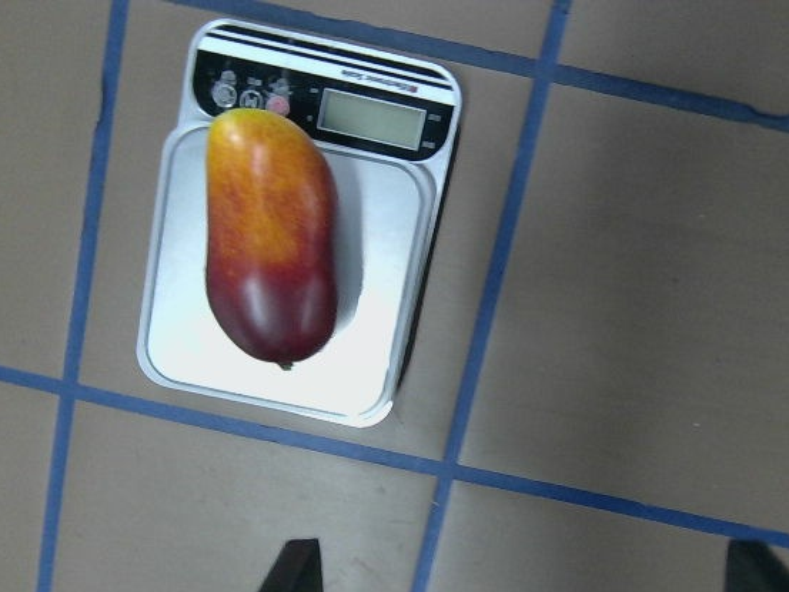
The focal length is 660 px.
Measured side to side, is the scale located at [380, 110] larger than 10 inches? No.
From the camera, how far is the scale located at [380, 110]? 13.9 inches.
